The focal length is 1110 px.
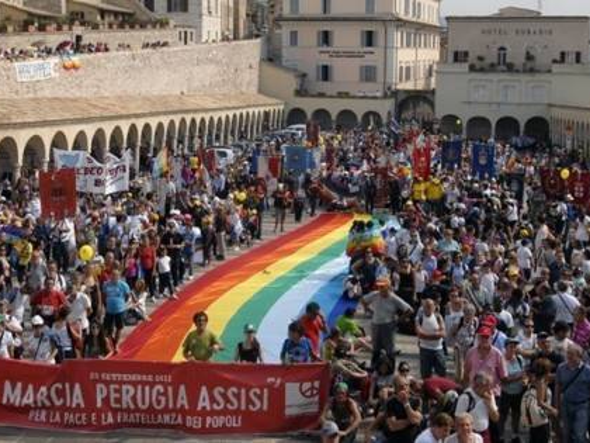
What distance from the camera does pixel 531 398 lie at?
1094 cm

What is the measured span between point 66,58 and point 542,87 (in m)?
36.3

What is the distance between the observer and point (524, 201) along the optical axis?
1207 inches

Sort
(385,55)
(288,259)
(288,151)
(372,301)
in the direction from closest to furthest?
(372,301) → (288,259) → (288,151) → (385,55)

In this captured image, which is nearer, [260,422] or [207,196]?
[260,422]

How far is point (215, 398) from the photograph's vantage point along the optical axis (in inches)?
470

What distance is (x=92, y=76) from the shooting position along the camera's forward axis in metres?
43.1

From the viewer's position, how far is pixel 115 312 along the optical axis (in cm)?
1507

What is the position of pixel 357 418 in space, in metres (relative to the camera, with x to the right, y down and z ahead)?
(0.60, 1.89, 10.69)

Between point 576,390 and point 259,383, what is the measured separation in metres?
3.28

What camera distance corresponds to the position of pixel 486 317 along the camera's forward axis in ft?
41.4

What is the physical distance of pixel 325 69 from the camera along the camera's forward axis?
7504 centimetres

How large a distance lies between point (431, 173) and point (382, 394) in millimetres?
24423

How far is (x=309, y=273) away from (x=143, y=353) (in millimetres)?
6014

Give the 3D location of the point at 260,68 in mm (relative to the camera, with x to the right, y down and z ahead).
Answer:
(-2267, -10083, 73034)

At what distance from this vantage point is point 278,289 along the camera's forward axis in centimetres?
1879

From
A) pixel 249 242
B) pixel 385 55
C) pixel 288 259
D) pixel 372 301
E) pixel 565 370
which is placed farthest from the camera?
pixel 385 55

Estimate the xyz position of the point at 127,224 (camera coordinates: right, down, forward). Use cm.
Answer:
(-329, 6, 2164)

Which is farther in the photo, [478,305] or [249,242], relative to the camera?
[249,242]

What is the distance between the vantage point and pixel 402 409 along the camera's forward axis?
1006 centimetres

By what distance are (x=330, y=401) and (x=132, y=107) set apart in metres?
34.2

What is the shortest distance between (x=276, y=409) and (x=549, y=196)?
19.5 metres

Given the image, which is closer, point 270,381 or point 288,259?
point 270,381
